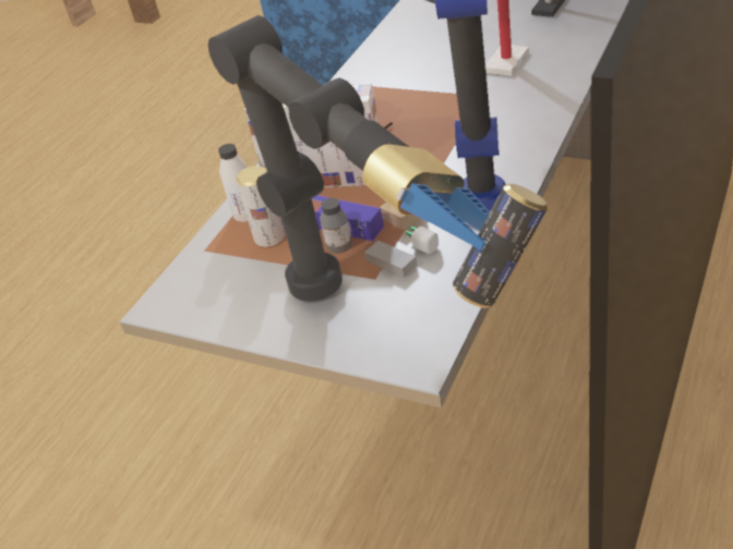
Query: In this picture, how far from the camera is the can at [256, 211]?
Result: About 1.49 metres
Query: am i right that the surface at [663, 524] is further from camera than the plug at [424, 240]
Result: Yes
Query: Check if the surface at [499, 59] is closer to camera than the surface at [295, 389].
Result: Yes
Query: Which lies at a shorter distance from the camera: the bottle at [335, 227] or the surface at [646, 89]?
Result: The surface at [646, 89]
Query: I'm trying to figure out if the surface at [296, 154] or the surface at [434, 219] is closer to the camera. Which?
Result: The surface at [434, 219]
Query: Tell me if the surface at [289, 100] is nearer to the camera than 2 metres.
Result: Yes
